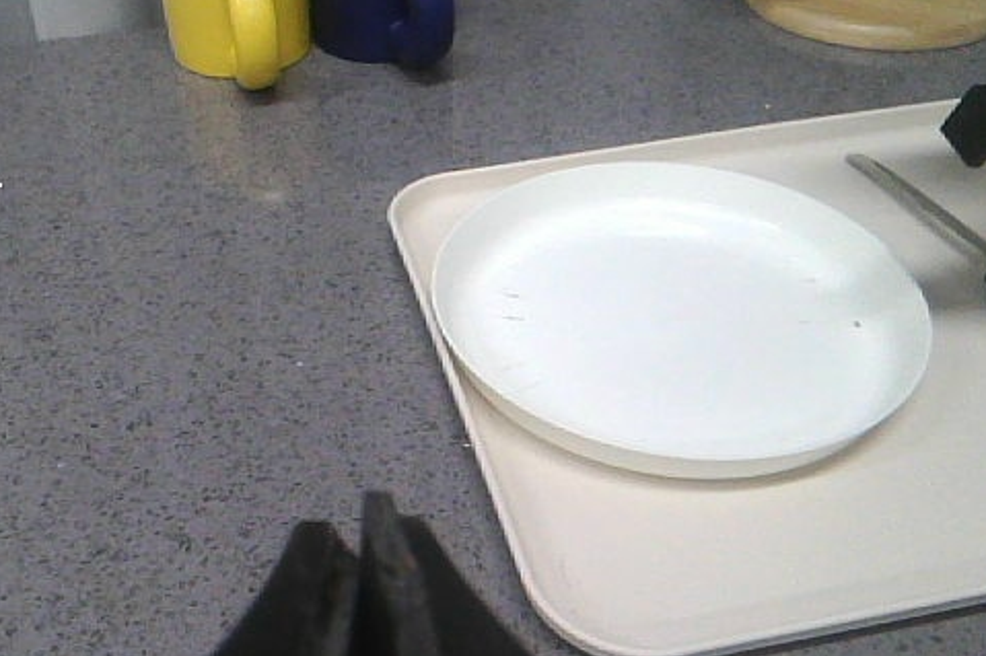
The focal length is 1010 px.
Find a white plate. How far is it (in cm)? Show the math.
Pixel: (676, 319)
Endpoints: (433, 285), (926, 356)
Size in pixels = √((926 − 433)² + (356 − 285)²) = 498 px
Physical size ≈ 18.1 cm
Distance from the camera = focal length × physical size / size in pixels = 1010 × 18.1 / 498 = 36.7 cm
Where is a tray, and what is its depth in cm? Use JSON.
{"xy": [653, 572], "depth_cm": 31.8}
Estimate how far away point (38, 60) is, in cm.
62.6
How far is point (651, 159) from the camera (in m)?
0.49
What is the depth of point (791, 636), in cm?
29.4
